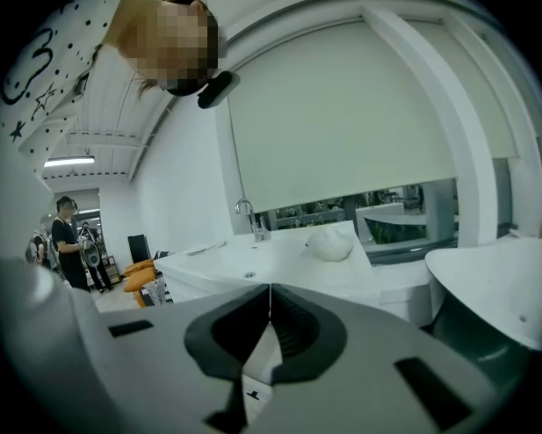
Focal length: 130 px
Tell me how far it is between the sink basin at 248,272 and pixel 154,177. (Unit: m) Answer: ~2.19 metres
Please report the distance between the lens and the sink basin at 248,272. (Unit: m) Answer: It's about 0.66 metres away.
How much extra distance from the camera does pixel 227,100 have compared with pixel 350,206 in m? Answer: Around 0.24 metres, I think.
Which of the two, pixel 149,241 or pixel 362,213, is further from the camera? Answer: Pixel 149,241 is farther.
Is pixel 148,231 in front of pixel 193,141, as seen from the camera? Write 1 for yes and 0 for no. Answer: 0
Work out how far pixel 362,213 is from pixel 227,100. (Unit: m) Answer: Close to 1.90 metres.
